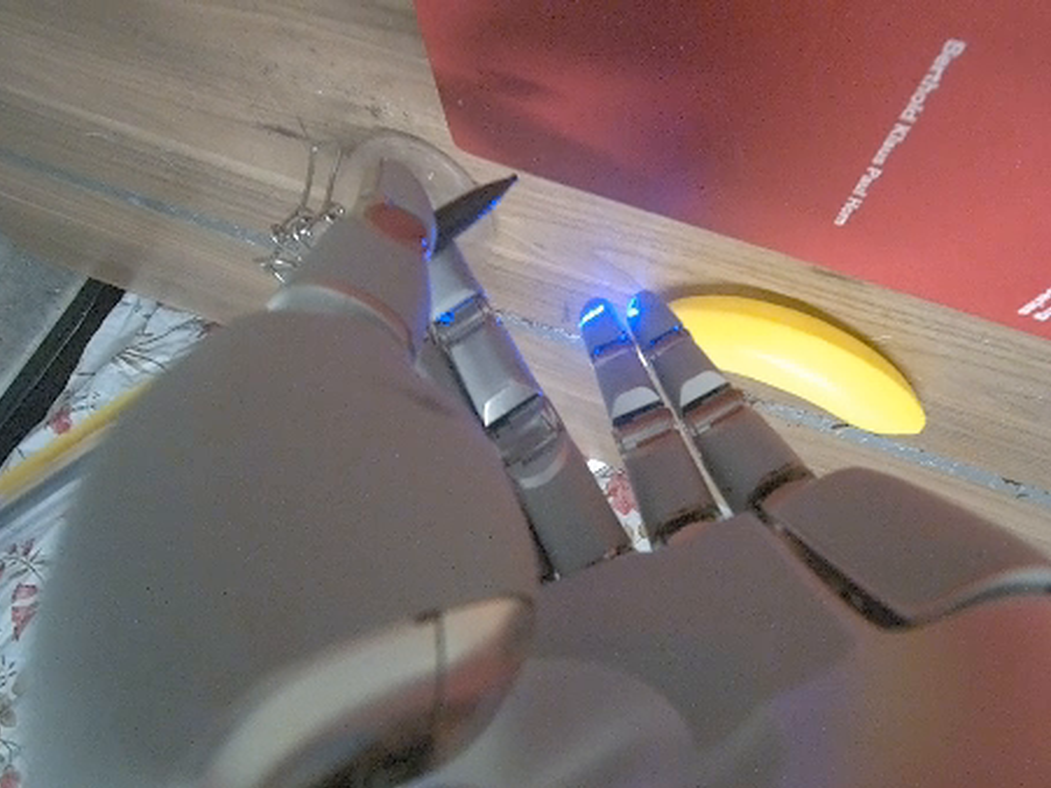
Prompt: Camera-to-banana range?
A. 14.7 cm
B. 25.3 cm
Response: B. 25.3 cm

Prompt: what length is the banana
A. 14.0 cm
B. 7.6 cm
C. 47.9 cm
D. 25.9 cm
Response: A. 14.0 cm

